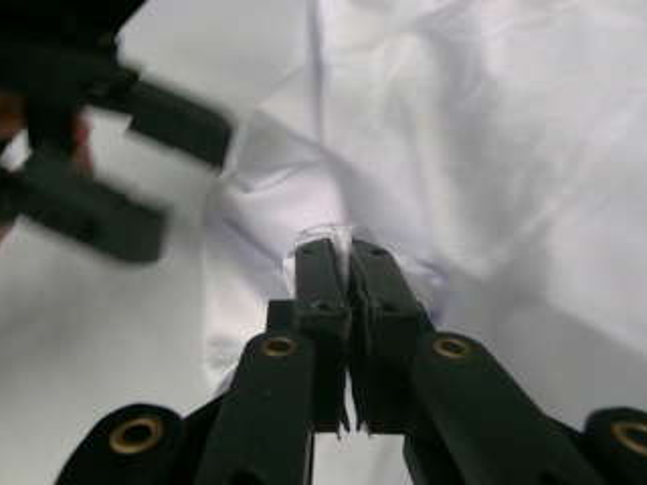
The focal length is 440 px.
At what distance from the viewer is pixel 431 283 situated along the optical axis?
0.16 metres

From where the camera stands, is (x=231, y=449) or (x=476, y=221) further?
(x=476, y=221)

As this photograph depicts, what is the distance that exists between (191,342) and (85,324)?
0.269ft

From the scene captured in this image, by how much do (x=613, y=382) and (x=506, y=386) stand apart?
9.2cm

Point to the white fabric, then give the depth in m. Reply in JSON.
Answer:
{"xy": [326, 237], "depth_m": 0.130}

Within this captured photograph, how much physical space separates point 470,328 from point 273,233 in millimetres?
95

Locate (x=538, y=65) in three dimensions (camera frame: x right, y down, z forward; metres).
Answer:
(0.090, -0.074, 0.190)

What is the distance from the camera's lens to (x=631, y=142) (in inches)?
6.26

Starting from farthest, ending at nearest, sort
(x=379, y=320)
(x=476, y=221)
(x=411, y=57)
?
1. (x=411, y=57)
2. (x=476, y=221)
3. (x=379, y=320)

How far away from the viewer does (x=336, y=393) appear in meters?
0.08

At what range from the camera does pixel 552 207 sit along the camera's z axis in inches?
6.23

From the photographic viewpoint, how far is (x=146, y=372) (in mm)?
202

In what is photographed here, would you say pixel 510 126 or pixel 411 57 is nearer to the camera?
pixel 510 126

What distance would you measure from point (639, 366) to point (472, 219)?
0.220 ft

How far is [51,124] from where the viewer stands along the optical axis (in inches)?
6.36

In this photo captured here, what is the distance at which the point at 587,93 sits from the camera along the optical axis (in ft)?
0.57

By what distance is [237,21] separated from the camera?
0.32 metres

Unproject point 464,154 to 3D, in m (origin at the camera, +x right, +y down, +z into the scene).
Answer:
(0.057, -0.036, 0.182)
